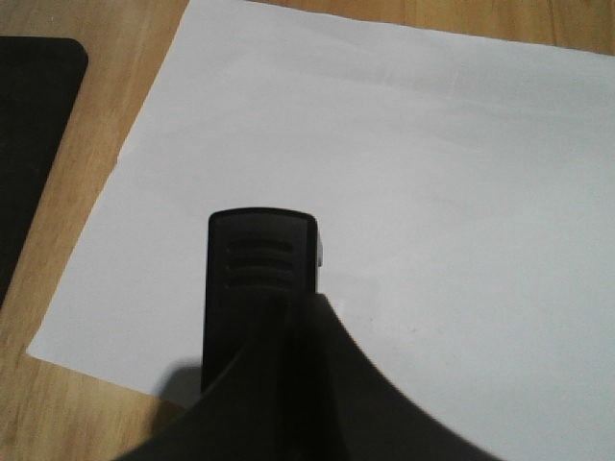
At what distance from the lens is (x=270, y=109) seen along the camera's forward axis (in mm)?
265

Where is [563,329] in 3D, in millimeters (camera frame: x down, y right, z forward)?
(49, 110, 196)

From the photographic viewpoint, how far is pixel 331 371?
82 mm

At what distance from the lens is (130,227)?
9.65 inches

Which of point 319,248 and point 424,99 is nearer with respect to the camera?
point 319,248

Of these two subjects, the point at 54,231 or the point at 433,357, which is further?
the point at 54,231

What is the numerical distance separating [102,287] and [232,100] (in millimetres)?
122

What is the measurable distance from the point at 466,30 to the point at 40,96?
0.24 meters

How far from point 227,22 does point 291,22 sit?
0.129 ft

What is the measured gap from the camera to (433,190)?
9.01 inches

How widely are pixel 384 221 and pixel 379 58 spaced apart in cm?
10.0

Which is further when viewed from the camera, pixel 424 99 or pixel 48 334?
pixel 424 99

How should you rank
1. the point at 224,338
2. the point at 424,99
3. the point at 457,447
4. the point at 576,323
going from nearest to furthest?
the point at 457,447, the point at 224,338, the point at 576,323, the point at 424,99

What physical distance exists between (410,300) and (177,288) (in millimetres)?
110

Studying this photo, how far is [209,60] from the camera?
28.3 cm

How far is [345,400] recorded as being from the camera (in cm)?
7.3

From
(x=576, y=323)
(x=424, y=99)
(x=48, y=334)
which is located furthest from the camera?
(x=424, y=99)

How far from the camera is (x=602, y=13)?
0.26 metres

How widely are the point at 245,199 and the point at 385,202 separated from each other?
0.07 meters

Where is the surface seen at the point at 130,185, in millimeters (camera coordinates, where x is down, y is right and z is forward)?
(-13, -88, 254)

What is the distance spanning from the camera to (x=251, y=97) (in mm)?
271

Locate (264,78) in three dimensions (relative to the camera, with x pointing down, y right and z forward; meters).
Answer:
(-0.076, -0.018, 0.275)

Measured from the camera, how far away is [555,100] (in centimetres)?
24.0
